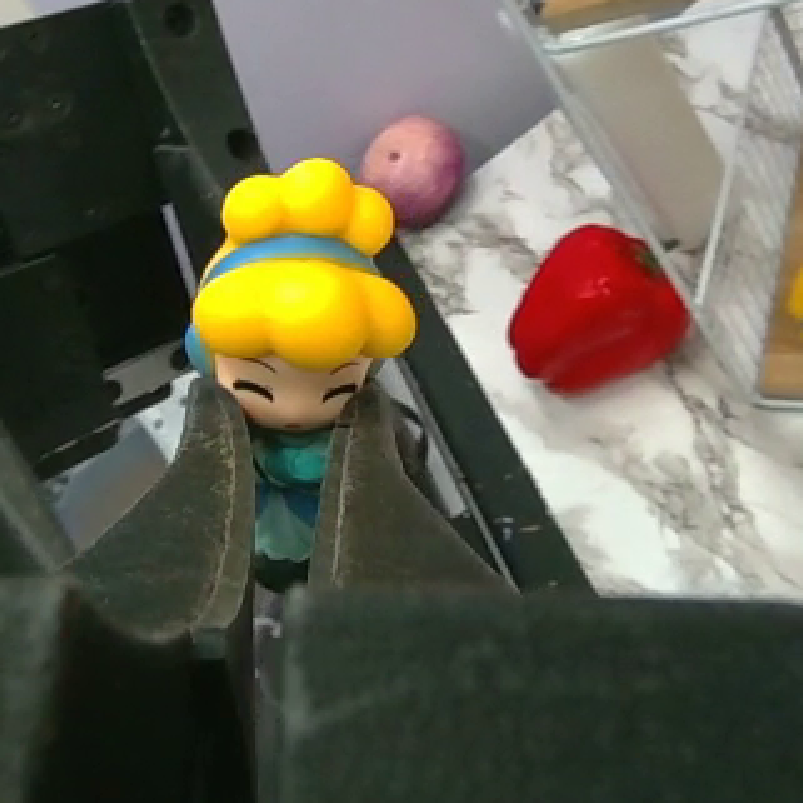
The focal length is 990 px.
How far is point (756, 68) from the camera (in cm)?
48.7
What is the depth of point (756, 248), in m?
0.52
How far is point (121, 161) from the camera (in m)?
0.23
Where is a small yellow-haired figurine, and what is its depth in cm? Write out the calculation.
Location: (293, 316)
Endpoints: (188, 331), (360, 387)
Apparent size = sqrt((360 - 188)^2 + (387 - 331)^2) = 181 px
True size: about 2.4 cm
Depth = focal length * true size / apparent size = 990 * 2.4 / 181 = 13.1 cm
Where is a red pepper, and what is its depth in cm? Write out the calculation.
Location: (599, 316)
Endpoints: (556, 245), (622, 377)
Apparent size = sqrt((622 - 556)^2 + (377 - 245)^2) = 148 px
True size: about 7.7 cm
Depth = focal length * true size / apparent size = 990 * 7.7 / 148 = 51.5 cm
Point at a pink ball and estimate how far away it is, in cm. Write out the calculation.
Location: (416, 158)
Endpoints: (385, 130), (449, 204)
Apparent size = sqrt((449 - 385)^2 + (204 - 130)^2) = 98 px
True size: about 6.8 cm
Depth = focal length * true size / apparent size = 990 * 6.8 / 98 = 68.7 cm
